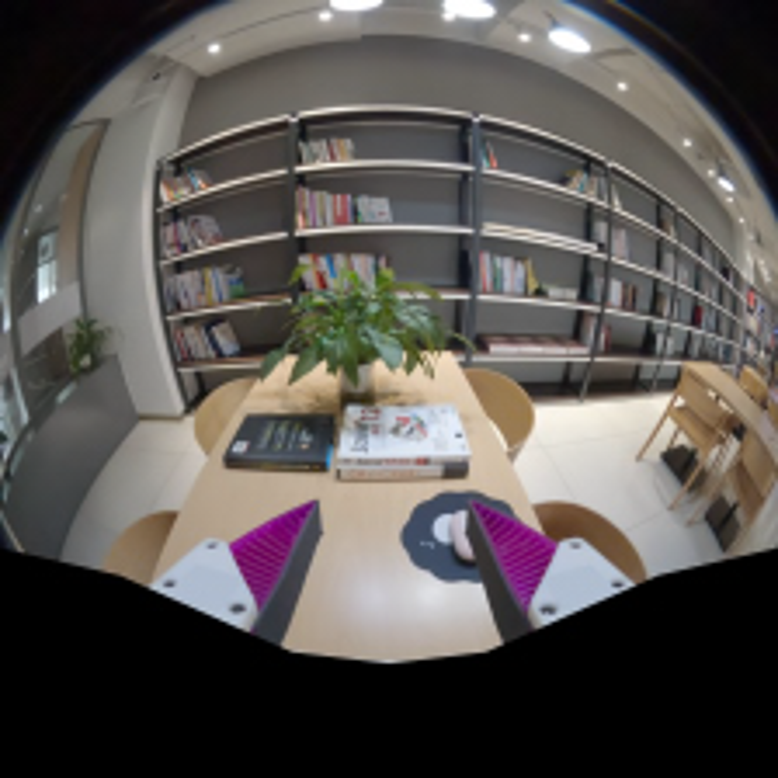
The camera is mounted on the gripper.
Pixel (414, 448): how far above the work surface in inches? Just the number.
2.1

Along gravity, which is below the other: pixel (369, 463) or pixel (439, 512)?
pixel (439, 512)

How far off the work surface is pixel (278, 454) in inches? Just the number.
1.2

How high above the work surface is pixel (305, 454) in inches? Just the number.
1.2

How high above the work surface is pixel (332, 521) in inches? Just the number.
0.0

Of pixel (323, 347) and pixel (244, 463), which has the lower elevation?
pixel (244, 463)

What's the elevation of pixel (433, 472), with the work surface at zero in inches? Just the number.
0.6

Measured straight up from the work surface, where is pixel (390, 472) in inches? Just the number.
0.7

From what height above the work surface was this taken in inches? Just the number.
17.8

